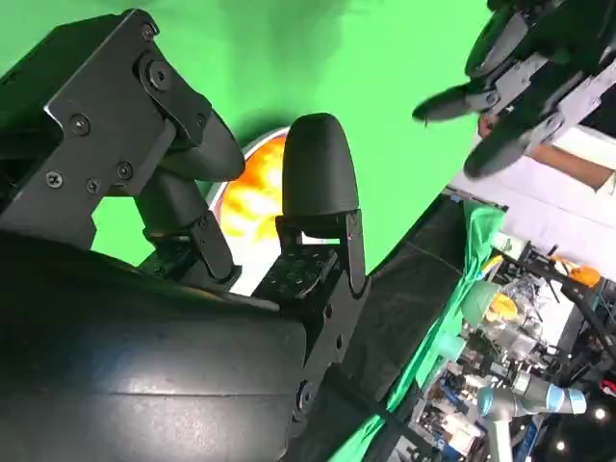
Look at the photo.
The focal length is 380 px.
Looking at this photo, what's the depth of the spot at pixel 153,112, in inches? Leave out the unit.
3.3
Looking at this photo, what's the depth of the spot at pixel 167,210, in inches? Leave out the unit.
4.7
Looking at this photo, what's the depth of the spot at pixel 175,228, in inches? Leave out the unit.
4.8
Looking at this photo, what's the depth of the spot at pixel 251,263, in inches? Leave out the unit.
14.5
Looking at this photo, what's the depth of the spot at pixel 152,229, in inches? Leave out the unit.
4.9
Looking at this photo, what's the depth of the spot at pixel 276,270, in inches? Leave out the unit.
4.1
